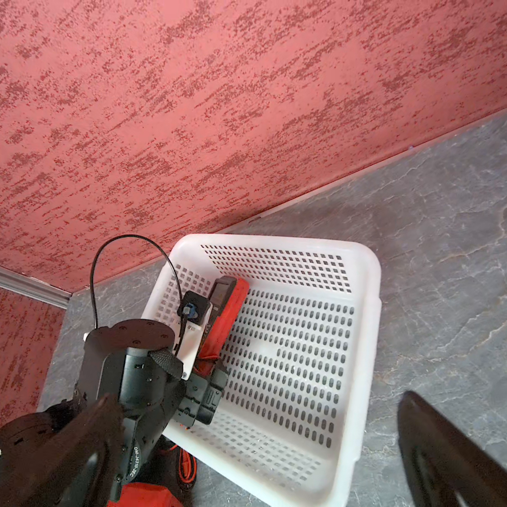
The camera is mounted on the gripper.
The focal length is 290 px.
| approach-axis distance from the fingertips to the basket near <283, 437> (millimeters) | 170 |
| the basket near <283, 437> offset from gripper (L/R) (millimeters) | right: 36 |
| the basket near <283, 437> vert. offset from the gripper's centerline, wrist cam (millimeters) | down: 288 |
